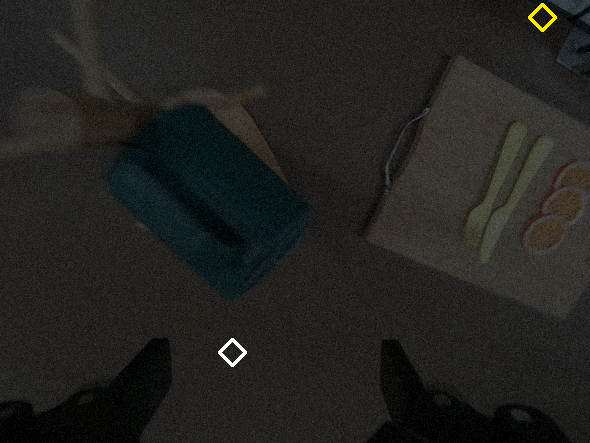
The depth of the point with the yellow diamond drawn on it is 16.4 inches.
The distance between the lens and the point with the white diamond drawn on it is 19.5 inches.
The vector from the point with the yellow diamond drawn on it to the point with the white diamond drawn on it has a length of 22.4 inches.
